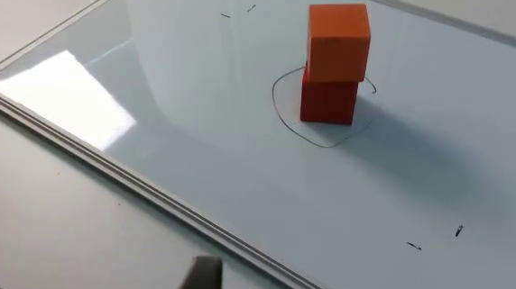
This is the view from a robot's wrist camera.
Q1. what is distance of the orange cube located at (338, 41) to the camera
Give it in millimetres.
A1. 461 mm.

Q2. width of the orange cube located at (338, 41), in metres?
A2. 0.050 m.

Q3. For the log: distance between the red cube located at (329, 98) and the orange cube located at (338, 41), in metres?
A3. 0.064 m.

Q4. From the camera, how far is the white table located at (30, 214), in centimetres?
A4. 48.6 cm.

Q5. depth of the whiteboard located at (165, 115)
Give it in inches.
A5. 21.8 in.

